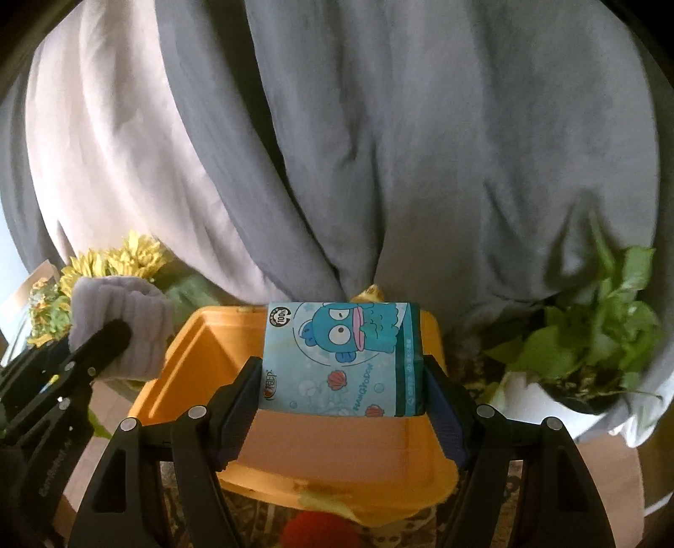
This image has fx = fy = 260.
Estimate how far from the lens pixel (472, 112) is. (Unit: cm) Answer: Approx. 14.0 centimeters.
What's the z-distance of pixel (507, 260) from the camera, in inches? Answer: Approx. 11.3 inches.
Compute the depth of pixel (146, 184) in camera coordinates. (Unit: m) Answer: Approx. 0.242 meters.
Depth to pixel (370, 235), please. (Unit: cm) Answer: Approx. 27.2 centimeters.
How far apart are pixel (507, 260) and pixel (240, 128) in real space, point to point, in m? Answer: Approx. 0.339 meters.
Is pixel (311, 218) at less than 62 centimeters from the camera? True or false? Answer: True.
